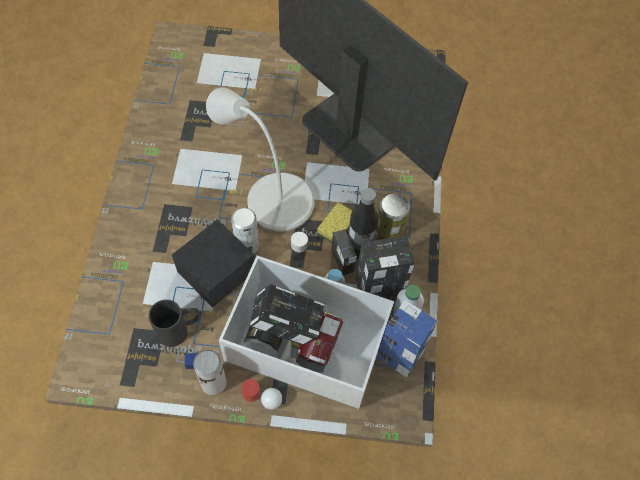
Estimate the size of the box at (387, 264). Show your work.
True span ≈ 10.8 cm
Opposite edges: (359, 260), (411, 269)
Span in pixels = √((411 − 359)² + (269 − 260)²) = 53 px
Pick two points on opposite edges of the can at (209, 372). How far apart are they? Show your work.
True span ≈ 5.1 cm
Opposite edges: (197, 376), (222, 368)
Span in pixels = √((222 − 197)² + (376 − 368)²) = 26 px
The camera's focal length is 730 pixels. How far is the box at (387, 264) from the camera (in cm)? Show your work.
Depth = focal length × true span ÷ span in pixels = 730 × 10.8 ÷ 53 = 148.8 cm
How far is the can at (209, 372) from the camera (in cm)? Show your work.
Depth = focal length × true span ÷ span in pixels = 730 × 5.1 ÷ 26 = 143.2 cm
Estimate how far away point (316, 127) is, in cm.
181.6
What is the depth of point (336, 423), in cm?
147.5
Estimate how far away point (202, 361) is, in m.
1.389
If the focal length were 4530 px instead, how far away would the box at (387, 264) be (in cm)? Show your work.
Depth = focal length × true span ÷ span in pixels = 4530 × 10.8 ÷ 53 = 923.1 cm
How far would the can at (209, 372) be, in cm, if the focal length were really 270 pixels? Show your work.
Depth = focal length × true span ÷ span in pixels = 270 × 5.1 ÷ 26 = 53.0 cm
